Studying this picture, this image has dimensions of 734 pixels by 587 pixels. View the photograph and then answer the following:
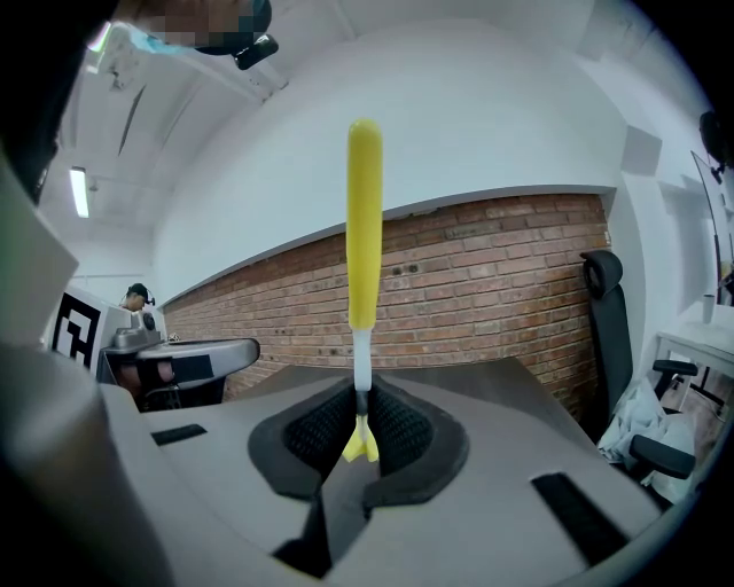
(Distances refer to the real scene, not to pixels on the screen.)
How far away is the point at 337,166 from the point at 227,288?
1.24 meters

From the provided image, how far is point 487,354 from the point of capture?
622 millimetres

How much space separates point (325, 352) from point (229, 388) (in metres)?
1.35

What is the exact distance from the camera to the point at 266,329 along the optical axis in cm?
103.3

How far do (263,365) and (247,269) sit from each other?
685 mm

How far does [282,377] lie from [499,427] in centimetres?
91.9

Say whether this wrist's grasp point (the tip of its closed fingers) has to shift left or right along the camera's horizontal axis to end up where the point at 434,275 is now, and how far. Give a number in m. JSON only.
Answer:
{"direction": "right", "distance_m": 0.290}

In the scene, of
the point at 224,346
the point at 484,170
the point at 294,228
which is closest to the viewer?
the point at 224,346

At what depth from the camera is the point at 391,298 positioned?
0.75 metres

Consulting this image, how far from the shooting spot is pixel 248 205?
86.3 cm

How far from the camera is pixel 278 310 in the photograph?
0.99 metres

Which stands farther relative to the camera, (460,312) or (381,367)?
(381,367)

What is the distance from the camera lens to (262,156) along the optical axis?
819 millimetres

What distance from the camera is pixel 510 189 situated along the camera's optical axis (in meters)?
0.47

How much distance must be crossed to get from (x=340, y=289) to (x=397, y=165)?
59.3cm

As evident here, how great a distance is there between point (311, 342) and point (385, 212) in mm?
752

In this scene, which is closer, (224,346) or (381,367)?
(224,346)

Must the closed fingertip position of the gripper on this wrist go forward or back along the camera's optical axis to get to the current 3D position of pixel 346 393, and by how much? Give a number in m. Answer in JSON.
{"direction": "back", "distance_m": 0.019}

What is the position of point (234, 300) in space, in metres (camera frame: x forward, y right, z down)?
(1.152, -1.013, 0.084)

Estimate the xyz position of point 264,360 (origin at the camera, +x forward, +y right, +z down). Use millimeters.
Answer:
(1067, -711, 495)

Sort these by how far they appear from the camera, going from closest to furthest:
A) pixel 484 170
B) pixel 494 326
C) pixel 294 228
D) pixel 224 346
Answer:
pixel 224 346
pixel 484 170
pixel 494 326
pixel 294 228

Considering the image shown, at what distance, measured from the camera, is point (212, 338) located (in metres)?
1.35

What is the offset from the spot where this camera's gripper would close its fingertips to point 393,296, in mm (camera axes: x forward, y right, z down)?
(643, 130, -26)

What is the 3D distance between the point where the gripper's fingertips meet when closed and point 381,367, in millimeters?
751

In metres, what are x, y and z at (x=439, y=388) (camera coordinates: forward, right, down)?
(0.537, 0.261, 0.346)

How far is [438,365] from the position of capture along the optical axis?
0.69 meters

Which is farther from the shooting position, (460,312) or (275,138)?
(275,138)
